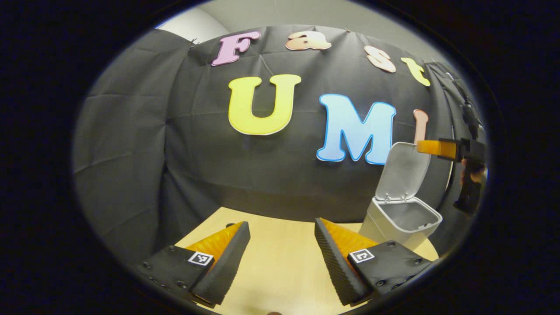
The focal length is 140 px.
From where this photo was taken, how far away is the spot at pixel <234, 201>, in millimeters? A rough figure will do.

about 688 millimeters

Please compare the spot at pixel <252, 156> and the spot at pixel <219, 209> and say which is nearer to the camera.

the spot at pixel <252, 156>

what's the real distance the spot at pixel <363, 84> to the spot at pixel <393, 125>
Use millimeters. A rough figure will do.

about 240 millimeters

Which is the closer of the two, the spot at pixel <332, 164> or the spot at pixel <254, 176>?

the spot at pixel <332, 164>

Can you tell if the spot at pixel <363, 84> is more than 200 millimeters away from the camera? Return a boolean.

true

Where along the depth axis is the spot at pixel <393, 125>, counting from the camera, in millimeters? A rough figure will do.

about 425 millimeters

